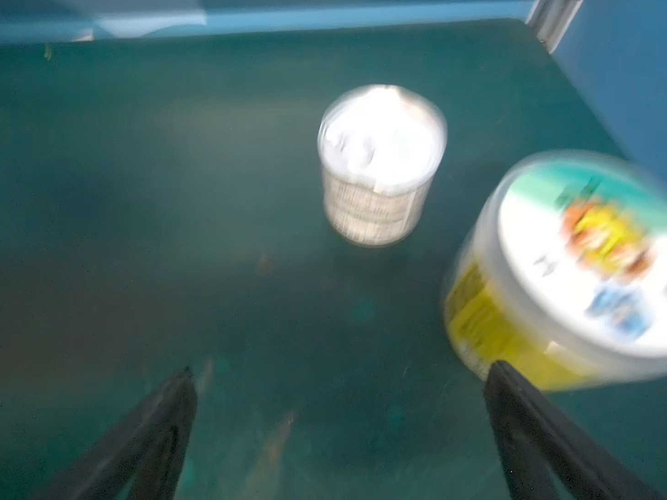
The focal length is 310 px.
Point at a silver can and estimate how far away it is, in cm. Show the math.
Pixel: (383, 128)
Opposite edges: (318, 143), (429, 184)
Size in the image = √((429 - 318)² + (184 - 143)²) = 118 px
True size ≈ 7.2 cm
Depth = focal length · true size / size in the image = 310 · 7.2 / 118 = 18.9 cm
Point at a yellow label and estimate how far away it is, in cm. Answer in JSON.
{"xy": [487, 339], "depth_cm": 15.1}
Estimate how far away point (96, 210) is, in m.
0.232
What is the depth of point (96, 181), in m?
0.246
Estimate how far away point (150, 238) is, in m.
0.220
